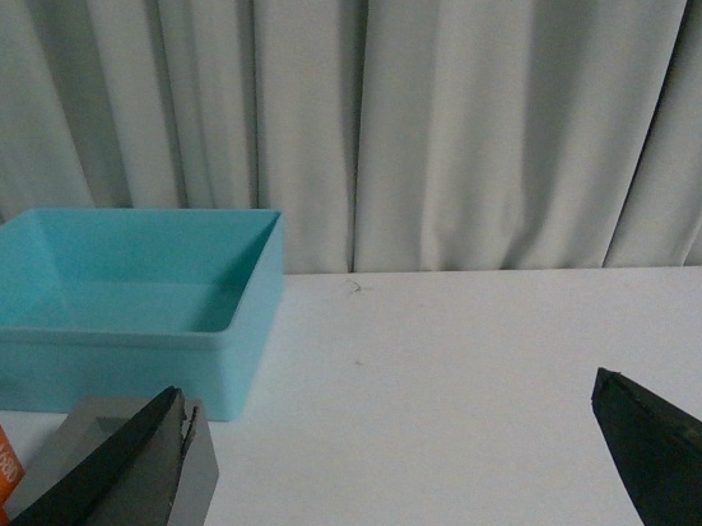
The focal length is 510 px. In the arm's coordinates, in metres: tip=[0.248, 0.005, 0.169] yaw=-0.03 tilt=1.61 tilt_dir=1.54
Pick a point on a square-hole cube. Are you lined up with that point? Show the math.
Square-hole cube: pixel (195, 488)
Spot straight below the gripper: below the picture
Gap right in the picture ≈ -0.108 m
Gap up in the picture ≈ 0.162 m
Picture right, in the arm's axes = (cos(yaw), sin(yaw)) = (cos(-0.03), sin(-0.03)) = (1.000, -0.030)
Picture up, in the arm's axes = (-sin(yaw), cos(yaw)) = (0.030, 1.000)
Move = gap right · picture right + gap up · picture up = -0.108 · (1.000, -0.030) + 0.162 · (0.030, 1.000) = (-0.103, 0.165) m
Goal = tip + move = (0.248, 0.005) + (-0.103, 0.165) = (0.145, 0.170) m
Length of the move = √((-0.103)² + 0.165²) = 0.195 m
Lined up (within 0.02 m)? 0.195 ≥ 0.02, so no
